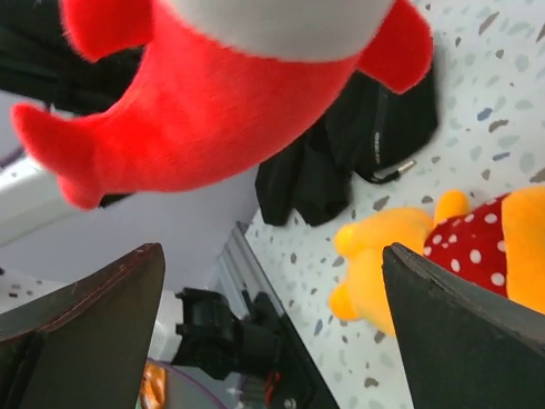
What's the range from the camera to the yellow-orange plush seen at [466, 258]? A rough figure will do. 30 centimetres
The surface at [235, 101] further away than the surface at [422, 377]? yes
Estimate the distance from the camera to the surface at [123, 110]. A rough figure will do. 15 centimetres
